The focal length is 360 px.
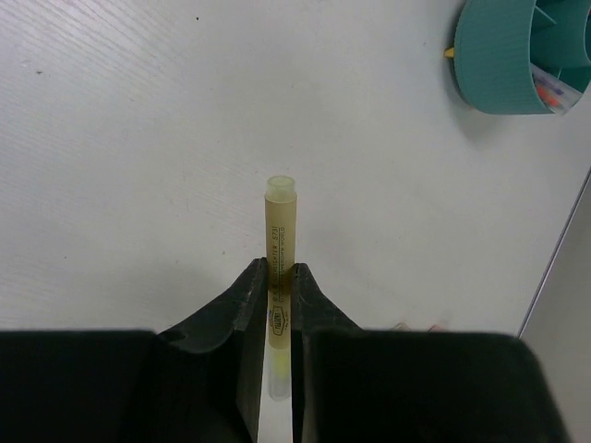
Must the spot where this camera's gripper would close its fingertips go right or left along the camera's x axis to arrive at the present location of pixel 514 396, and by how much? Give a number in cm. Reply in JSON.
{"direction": "right", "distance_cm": 2.5}

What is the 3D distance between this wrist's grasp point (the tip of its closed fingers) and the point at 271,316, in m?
0.02

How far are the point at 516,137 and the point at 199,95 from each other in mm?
456

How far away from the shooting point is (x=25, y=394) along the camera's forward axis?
0.100ft

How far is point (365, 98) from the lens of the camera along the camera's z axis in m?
0.35

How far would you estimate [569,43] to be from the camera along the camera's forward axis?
0.33 meters

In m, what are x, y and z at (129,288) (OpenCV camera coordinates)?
(-0.123, 0.047, 0.273)

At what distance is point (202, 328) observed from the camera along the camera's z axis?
79 millimetres

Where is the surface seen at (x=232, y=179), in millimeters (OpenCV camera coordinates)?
(-49, -39, 299)

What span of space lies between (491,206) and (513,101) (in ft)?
0.60

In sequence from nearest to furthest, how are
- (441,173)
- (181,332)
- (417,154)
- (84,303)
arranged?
(181,332) → (84,303) → (417,154) → (441,173)

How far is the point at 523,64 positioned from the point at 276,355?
34.5 cm

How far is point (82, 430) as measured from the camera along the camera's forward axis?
0.03 m

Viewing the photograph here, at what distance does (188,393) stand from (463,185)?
0.48 meters

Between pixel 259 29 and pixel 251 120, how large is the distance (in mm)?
71

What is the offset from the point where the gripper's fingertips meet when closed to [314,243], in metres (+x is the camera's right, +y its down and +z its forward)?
(0.028, -0.001, 0.207)

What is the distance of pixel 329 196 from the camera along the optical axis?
354mm

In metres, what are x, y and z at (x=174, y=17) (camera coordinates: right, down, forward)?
(-0.082, -0.147, 0.252)

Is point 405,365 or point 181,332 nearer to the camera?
point 405,365

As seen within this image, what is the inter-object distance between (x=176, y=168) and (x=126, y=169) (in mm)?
36

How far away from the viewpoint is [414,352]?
33 mm

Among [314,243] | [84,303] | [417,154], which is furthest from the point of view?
[417,154]

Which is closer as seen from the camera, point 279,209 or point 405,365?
point 405,365

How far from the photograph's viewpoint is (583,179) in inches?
25.50

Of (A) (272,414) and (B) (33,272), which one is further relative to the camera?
(A) (272,414)

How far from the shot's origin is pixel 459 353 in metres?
0.03

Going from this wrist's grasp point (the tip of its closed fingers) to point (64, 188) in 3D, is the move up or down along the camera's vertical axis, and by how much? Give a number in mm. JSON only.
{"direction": "up", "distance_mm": 43}
